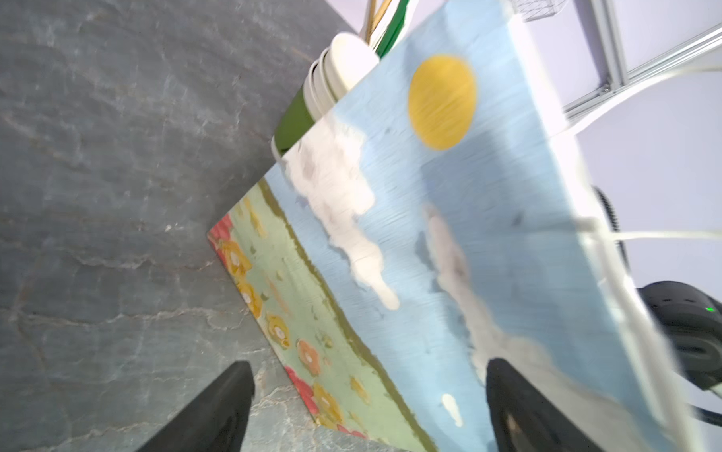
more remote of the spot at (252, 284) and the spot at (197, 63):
spot at (197, 63)
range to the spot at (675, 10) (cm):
57.0
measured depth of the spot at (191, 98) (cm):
28.6
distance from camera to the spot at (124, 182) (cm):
22.6
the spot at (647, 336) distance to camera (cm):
8.3
